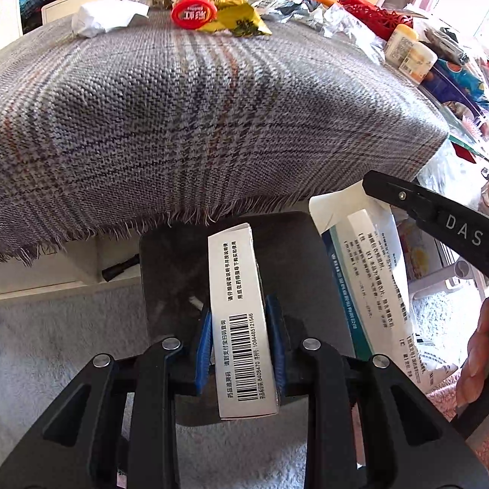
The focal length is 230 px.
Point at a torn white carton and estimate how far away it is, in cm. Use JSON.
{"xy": [246, 392], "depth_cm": 7.6}
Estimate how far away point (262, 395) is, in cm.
7.5
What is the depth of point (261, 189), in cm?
19.7
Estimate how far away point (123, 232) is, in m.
0.189
